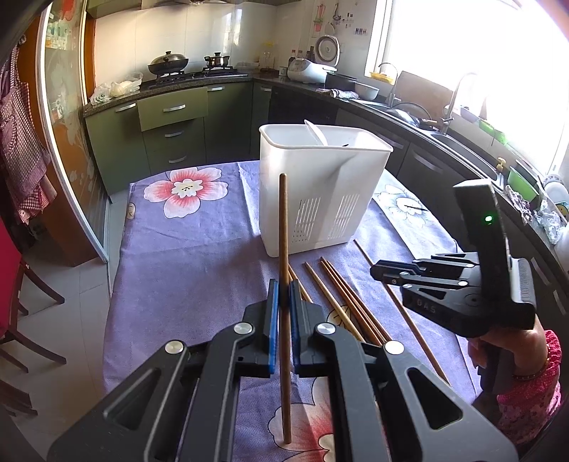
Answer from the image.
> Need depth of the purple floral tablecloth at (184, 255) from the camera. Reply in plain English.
About 275 mm.
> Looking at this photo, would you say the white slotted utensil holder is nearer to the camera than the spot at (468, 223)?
no
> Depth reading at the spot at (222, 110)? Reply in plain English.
Roughly 1410 mm.
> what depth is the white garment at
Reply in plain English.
I'd need a view that shows the white garment, and this one doesn't.
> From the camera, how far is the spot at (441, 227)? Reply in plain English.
Approximately 381 mm.
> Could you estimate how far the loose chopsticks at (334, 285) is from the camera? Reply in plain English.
I'd say 266 mm.
